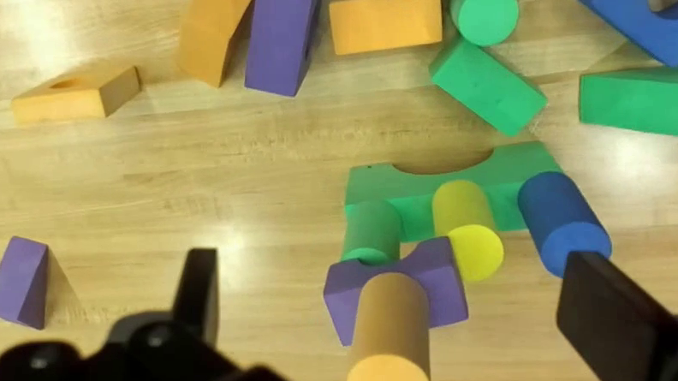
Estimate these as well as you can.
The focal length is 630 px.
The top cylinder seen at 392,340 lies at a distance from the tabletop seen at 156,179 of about 0.325 m.
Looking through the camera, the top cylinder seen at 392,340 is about 0.288 m away.
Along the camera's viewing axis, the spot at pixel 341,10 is 0.440 m out.
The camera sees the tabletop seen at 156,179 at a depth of 0.543 m.
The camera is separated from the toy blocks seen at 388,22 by 0.440 m.
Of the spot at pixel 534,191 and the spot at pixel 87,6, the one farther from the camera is the spot at pixel 87,6.
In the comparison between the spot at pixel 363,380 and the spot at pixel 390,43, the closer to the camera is the spot at pixel 363,380.
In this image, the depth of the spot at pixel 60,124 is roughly 0.531 m.
